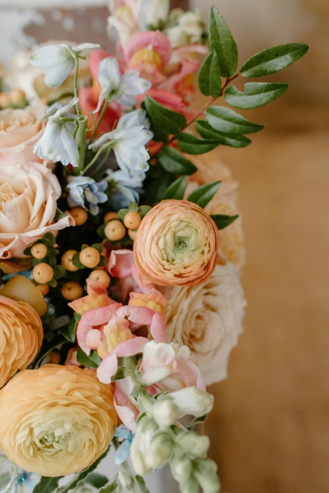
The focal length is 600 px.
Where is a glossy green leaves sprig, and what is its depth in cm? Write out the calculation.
Position in the image: (217, 88)
Edges: (160, 164), (292, 43)
Size in the image = sqrt((292 - 160)^2 + (164 - 43)^2) = 179 px
Actual size ≈ 11.6 cm
Depth = focal length * actual size / size in the image = 600 * 11.6 / 179 = 38.9 cm
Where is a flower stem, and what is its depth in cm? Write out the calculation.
Position in the image: (198, 113)
Edges: (151, 158), (238, 73)
Size in the image = sqrt((238 - 151)^2 + (158 - 73)^2) = 122 px
Actual size ≈ 8.2 cm
Depth = focal length * actual size / size in the image = 600 * 8.2 / 122 = 40.3 cm
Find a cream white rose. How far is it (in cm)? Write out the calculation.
Position in the image: (208, 320)
Edges: (205, 381), (217, 266)
Size in the image = sqrt((217 - 205)^2 + (381 - 266)^2) = 116 px
Actual size ≈ 8.1 cm
Depth = focal length * actual size / size in the image = 600 * 8.1 / 116 = 41.9 cm
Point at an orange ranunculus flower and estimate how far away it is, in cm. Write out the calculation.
Position in the image: (176, 244)
Edges: (163, 285), (190, 202)
Size in the image = sqrt((190 - 163)^2 + (285 - 202)^2) = 87 px
Actual size ≈ 5.1 cm
Depth = focal length * actual size / size in the image = 600 * 5.1 / 87 = 35.2 cm
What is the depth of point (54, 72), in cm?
35.6
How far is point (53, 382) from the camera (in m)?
0.33
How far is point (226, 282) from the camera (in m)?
0.43
